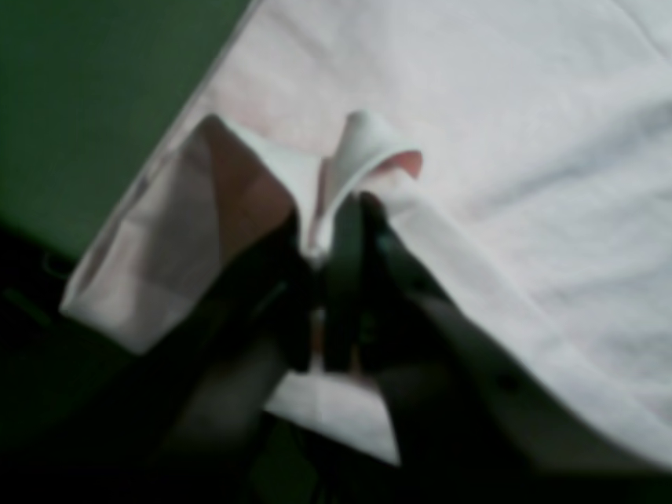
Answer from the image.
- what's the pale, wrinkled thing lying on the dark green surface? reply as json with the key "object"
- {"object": "cloth"}
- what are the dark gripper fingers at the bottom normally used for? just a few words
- grasping and holding things
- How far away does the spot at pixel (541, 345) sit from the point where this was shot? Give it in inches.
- Around 8.2 inches.
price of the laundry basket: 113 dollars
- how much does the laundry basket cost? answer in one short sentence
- the laundry basket costs 113 dollars.
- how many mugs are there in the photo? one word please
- zero
